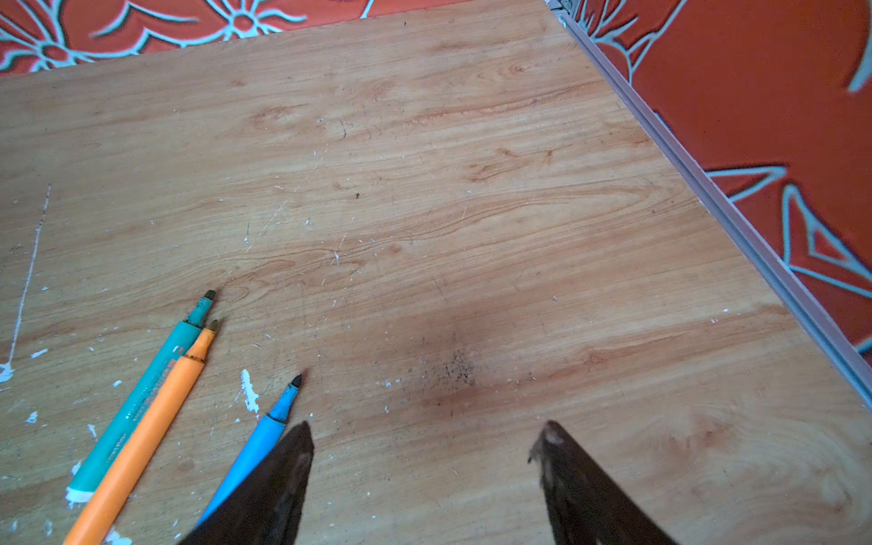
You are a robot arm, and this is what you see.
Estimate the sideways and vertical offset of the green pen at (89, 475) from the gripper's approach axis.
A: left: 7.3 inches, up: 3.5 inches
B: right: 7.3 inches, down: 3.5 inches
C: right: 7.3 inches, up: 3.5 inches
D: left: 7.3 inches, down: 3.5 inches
D
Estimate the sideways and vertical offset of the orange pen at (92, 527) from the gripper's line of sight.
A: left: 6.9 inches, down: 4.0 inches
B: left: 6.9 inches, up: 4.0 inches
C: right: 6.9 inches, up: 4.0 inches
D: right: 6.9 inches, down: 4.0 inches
A
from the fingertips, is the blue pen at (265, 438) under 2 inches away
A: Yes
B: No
B
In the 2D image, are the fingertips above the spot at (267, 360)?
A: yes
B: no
B
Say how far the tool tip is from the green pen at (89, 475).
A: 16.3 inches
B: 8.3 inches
B
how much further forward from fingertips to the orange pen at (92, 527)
1.0 inches
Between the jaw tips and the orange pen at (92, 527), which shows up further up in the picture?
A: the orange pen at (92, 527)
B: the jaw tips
B
